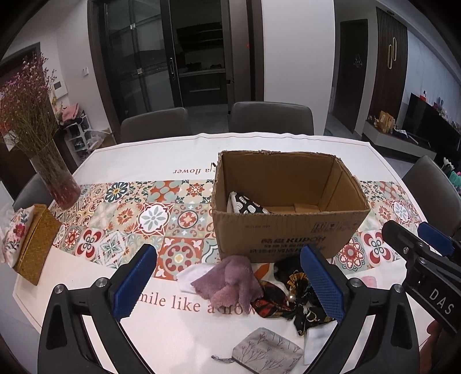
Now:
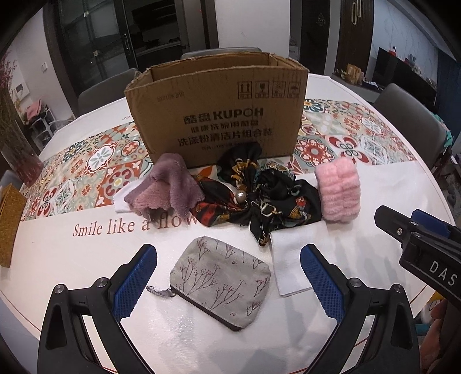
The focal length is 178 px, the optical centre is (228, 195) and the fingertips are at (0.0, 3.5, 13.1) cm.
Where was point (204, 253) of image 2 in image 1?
[262, 341]
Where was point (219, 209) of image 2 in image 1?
[275, 307]
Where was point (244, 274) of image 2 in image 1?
[286, 354]
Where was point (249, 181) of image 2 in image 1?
[301, 290]
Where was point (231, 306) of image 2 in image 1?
[273, 371]
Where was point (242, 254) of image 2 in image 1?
[289, 343]
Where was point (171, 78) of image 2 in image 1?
[263, 214]
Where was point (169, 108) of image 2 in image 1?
[253, 233]
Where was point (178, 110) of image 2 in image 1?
[260, 234]
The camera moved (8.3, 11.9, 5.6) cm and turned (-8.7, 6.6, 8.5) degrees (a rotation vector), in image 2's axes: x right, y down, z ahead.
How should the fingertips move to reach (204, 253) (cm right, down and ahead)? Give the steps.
Same point in image 1: (262, 341)
Lens distortion: too large to triangulate
Depth ≈ 18.1 cm
Right of the camera ≈ -2.6 cm
Down from the camera ≈ 6.2 cm
From the fingertips = (right, down, depth) - fingertips = (-2.6, 6.2, 18.1) - (0.0, 3.5, 13.1) = (-2.6, 2.7, 5.0) cm
Would closing now pinch that exact spot? no
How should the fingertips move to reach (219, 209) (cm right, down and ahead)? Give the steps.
Same point in image 1: (275, 307)
Lens distortion: too large to triangulate
Depth ≈ 22.3 cm
Right of the camera = (x - centre x) · depth / focal length = (219 - 228) · 22.3 / 178 = -1.1 cm
Down from the camera = (y - centre y) · depth / focal length = (209 - 195) · 22.3 / 178 = 1.8 cm
From the fingertips = (right, down, depth) - fingertips = (-1.1, 1.8, 22.3) - (0.0, 3.5, 13.1) = (-1.1, -1.7, 9.2) cm
Would closing now pinch that exact spot? no
